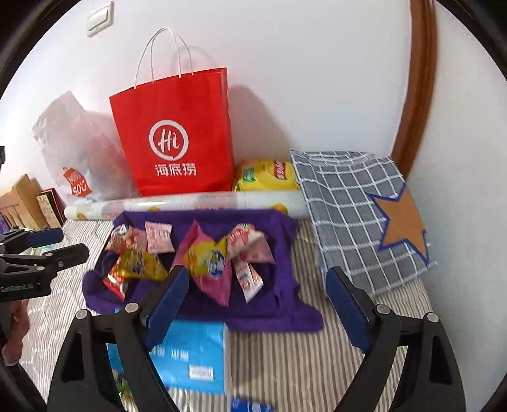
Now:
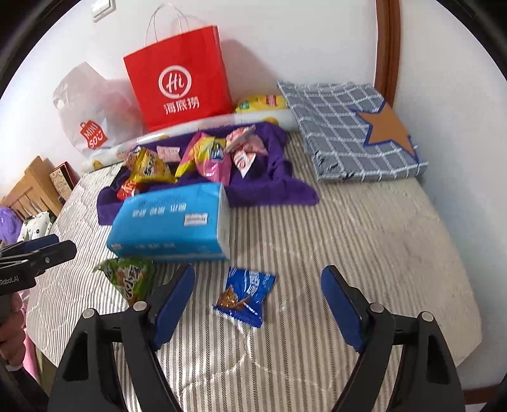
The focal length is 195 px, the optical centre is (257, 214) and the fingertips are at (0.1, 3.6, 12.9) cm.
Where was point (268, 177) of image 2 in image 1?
[273, 301]
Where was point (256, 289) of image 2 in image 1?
out of view
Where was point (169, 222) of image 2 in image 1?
[172, 369]
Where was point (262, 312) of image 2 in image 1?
out of view
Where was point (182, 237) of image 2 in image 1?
[190, 387]
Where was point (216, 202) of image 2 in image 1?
[221, 352]
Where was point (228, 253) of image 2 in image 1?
[231, 386]
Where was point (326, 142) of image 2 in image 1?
[340, 257]
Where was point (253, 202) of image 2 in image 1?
[255, 330]
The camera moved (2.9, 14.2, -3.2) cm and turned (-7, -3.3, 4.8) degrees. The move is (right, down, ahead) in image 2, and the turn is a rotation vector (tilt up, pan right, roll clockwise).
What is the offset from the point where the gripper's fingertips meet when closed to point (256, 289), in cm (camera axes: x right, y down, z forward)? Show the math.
Same point in image 1: out of view, so can't triangulate
Depth ≈ 18.7 cm
Right of the camera ≈ -0.1 cm
Down from the camera ≈ 7.6 cm
From the fingertips = (right, down, depth) - fingertips = (-0.1, 7.6, 18.7) - (0.1, 3.6, 12.9) = (-0.2, 4.0, 5.8) cm
Would closing now pinch that exact spot? no
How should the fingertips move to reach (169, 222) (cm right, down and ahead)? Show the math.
Same point in image 1: (172, 369)
Lens distortion: too large to triangulate
Depth ≈ 19.9 cm
Right of the camera ≈ -9.6 cm
Down from the camera ≈ 0.8 cm
From the fingertips = (right, down, depth) - fingertips = (-9.6, 0.8, 19.9) - (0.1, 3.6, 12.9) = (-9.7, -2.8, 7.0) cm
Would closing now pinch that exact spot? no
